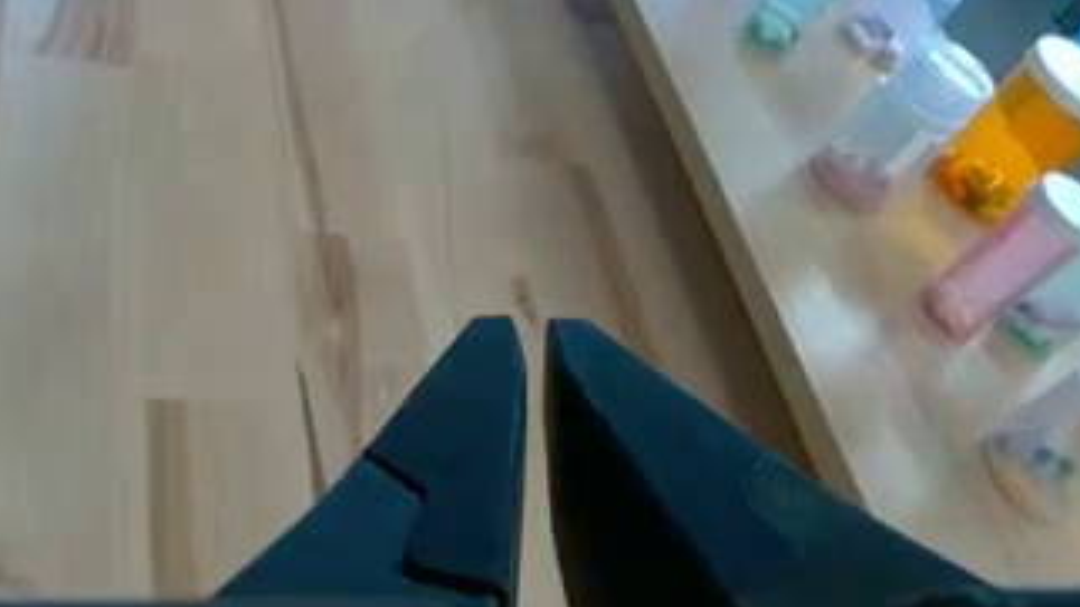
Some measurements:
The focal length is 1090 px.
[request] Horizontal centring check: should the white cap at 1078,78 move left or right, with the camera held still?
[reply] left
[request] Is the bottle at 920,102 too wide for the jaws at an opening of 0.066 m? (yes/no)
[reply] no
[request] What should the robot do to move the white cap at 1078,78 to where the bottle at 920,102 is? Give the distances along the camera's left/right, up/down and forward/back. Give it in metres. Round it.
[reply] left: 0.06 m, down: 0.01 m, back: 0.01 m
